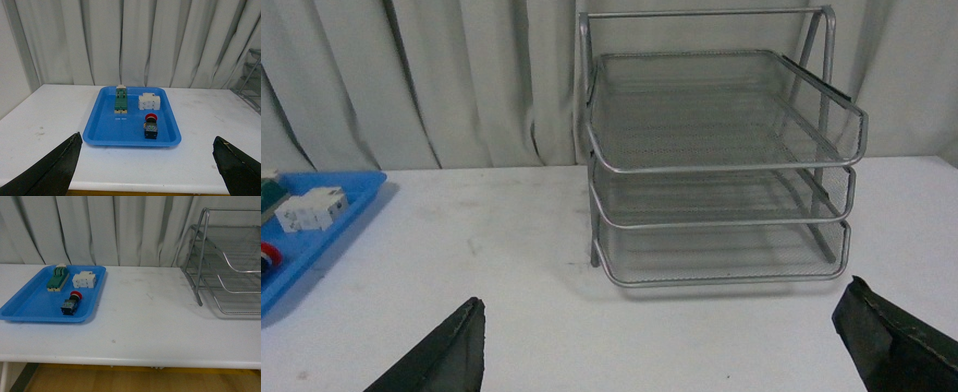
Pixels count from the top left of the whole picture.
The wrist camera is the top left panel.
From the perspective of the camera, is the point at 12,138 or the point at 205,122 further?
the point at 205,122

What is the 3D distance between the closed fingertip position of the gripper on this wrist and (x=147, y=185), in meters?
0.30

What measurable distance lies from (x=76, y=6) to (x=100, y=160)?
0.50 m

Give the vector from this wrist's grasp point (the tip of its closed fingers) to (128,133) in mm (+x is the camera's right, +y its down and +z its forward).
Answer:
(-15, 78, 389)

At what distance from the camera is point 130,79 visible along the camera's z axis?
72.5cm

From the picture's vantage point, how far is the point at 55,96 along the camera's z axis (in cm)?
68.5

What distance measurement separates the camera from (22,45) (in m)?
0.63

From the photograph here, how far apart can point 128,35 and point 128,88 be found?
0.701ft

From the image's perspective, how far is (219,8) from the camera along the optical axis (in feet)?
1.80

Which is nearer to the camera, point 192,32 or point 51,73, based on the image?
point 192,32

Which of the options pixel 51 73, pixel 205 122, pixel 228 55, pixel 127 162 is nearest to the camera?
pixel 127 162

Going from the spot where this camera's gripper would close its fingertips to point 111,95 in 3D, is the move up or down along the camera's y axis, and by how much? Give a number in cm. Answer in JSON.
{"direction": "up", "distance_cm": 4.1}

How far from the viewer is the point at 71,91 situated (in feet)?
2.38

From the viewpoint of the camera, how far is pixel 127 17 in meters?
0.57

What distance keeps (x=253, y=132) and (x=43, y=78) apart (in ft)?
2.80

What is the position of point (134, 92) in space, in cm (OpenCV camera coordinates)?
(1.7, -3.2, 69.7)

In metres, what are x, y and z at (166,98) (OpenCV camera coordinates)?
(0.137, -0.010, 0.622)

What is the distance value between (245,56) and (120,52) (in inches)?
20.02

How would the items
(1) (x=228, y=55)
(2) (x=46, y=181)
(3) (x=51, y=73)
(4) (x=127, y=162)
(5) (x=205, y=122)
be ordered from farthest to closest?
(3) (x=51, y=73) → (1) (x=228, y=55) → (5) (x=205, y=122) → (4) (x=127, y=162) → (2) (x=46, y=181)

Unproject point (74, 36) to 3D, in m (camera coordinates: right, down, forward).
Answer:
(-0.209, -0.240, 0.609)

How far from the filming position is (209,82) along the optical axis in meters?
0.73

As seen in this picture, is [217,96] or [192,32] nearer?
[192,32]

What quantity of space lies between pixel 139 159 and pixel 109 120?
179mm

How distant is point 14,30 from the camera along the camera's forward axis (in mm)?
586

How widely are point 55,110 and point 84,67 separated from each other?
21.9 cm

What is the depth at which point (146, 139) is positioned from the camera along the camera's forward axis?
46.8 centimetres

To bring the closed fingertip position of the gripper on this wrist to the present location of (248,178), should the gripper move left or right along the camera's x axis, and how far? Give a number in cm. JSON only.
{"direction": "right", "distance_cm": 4.5}
